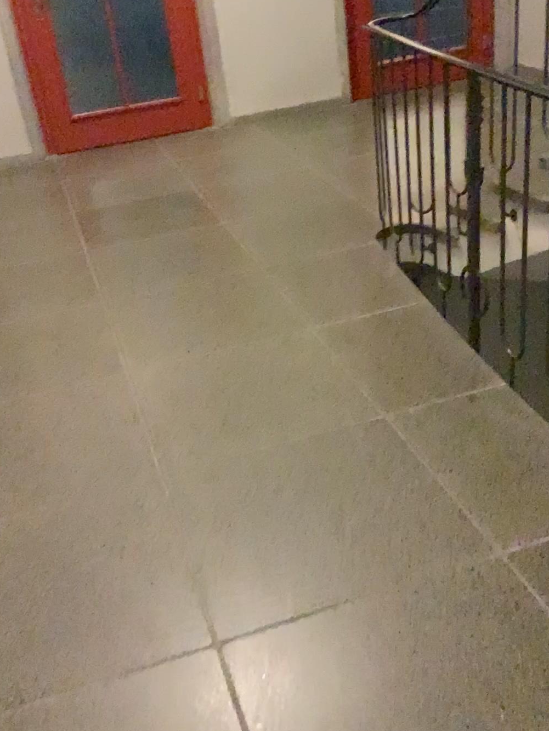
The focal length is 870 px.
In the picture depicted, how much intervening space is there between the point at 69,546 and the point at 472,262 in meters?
1.47

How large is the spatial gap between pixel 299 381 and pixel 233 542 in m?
0.78

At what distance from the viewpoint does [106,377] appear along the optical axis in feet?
9.89

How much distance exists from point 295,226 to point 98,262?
37.6 inches

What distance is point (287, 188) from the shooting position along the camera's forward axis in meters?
4.74

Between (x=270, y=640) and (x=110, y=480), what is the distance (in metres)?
0.80

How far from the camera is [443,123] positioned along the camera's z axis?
9.82 ft

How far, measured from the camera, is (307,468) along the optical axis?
2.43 meters

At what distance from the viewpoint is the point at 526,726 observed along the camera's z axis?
1626mm

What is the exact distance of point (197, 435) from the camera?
2640 millimetres

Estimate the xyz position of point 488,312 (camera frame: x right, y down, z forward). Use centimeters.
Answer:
(68, -17, 273)

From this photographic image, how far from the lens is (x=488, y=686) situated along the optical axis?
5.64 feet

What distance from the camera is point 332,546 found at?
7.01 feet

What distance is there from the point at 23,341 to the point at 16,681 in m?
1.72

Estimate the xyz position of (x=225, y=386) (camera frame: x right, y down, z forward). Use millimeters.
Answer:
(-160, 67, 2873)

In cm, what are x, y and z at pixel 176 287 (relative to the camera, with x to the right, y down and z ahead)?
(-41, -33, 366)

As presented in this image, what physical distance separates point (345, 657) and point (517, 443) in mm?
875

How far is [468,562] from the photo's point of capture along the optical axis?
2027 mm
